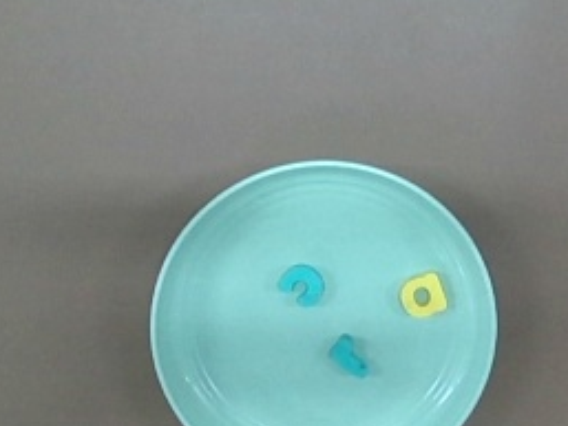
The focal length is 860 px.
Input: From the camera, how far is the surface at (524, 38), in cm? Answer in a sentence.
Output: That's 48.0 centimeters.
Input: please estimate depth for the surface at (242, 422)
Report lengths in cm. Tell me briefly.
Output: Estimated at 51.6 centimeters.
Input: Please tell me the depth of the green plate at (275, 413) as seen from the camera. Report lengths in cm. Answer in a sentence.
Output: The green plate at (275, 413) sits about 51.8 centimeters away.
